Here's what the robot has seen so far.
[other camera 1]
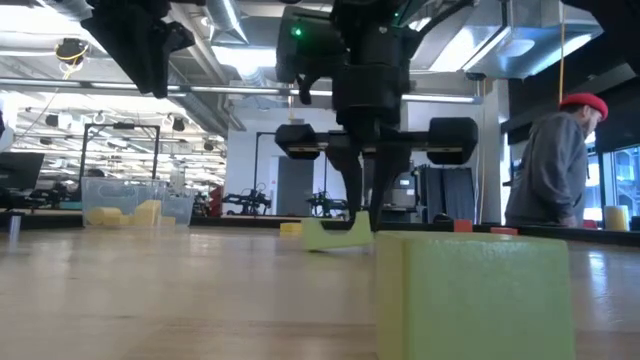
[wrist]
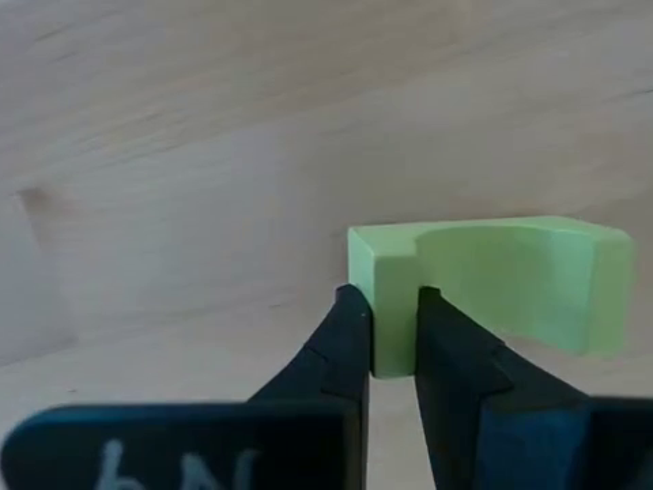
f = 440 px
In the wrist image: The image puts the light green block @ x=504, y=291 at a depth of 11.3 centimetres.
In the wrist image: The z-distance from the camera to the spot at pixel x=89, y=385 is 12.7 centimetres.
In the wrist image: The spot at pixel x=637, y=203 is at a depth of 11.5 centimetres.
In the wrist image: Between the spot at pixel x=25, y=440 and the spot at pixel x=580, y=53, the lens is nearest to the spot at pixel x=25, y=440.
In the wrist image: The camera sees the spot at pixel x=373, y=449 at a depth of 12.9 centimetres.
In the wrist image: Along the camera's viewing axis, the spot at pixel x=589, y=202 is 11.6 centimetres out.
